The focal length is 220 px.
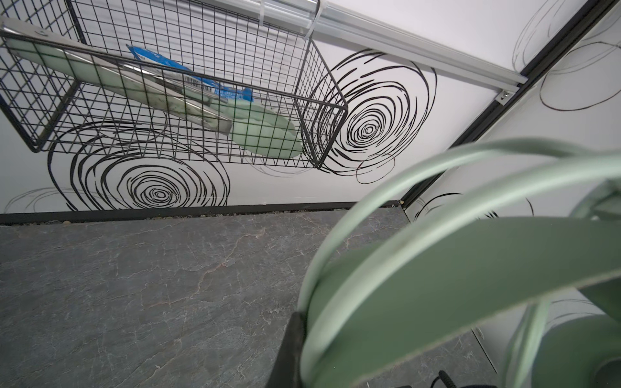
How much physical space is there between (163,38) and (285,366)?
36.1cm

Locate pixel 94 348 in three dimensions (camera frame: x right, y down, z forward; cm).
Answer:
(-33.2, 21.8, 33.4)

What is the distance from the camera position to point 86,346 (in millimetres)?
333

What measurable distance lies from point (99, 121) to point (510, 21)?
0.742 meters

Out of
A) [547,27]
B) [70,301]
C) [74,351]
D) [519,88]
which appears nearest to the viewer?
[74,351]

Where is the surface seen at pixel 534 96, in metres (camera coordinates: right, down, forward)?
(0.516, -0.216, 0.494)

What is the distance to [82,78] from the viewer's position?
0.148 metres

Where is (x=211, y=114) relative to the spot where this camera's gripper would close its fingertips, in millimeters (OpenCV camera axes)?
(-86, -121, 100)

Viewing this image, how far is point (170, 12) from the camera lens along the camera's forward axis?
0.257m

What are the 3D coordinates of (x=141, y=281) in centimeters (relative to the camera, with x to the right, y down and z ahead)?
(-31.1, 14.6, 40.3)

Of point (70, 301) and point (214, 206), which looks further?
point (214, 206)

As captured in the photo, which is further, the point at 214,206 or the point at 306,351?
the point at 214,206

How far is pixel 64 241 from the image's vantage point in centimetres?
40.3

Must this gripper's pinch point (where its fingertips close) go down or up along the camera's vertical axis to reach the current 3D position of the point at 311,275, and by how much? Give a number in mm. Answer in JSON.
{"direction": "up", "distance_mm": 20}

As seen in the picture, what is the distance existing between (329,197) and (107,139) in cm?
52.2

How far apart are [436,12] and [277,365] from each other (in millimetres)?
486

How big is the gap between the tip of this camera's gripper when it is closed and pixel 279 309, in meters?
0.395

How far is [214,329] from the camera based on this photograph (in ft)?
1.293

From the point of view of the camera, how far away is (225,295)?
1.420ft

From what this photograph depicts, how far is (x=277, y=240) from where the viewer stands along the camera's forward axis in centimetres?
53.9

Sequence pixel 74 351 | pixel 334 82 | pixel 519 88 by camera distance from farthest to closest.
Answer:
pixel 519 88 > pixel 74 351 > pixel 334 82

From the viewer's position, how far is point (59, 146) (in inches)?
14.61

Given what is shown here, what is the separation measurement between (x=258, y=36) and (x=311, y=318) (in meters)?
0.337

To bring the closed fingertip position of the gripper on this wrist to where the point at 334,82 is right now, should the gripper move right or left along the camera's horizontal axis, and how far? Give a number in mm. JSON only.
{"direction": "right", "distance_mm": 30}

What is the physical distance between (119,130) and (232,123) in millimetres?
315

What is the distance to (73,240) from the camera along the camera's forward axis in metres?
0.408

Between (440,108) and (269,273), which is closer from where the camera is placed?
(269,273)
